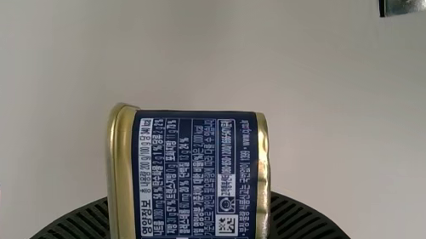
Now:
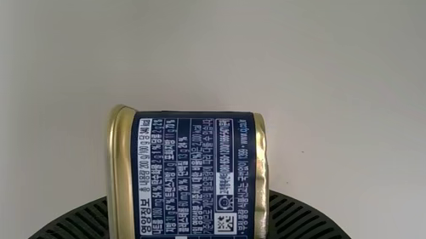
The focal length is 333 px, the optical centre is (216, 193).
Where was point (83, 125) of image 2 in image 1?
hidden
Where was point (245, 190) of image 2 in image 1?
moved
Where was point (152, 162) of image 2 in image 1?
moved
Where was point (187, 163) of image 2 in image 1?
moved
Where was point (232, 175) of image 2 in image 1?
moved
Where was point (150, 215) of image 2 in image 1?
moved
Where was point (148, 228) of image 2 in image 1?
moved
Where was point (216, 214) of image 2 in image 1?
moved
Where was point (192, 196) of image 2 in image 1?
moved
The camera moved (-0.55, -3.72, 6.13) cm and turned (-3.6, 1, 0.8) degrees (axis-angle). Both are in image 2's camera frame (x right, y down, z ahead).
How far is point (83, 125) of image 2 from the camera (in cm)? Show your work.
Match in image 1: hidden, so can't triangulate
Depth by eye ≈ 19.4 cm
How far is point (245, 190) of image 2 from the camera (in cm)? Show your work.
Match in image 1: it moved, so can't triangulate
Depth by eye ≈ 9.9 cm
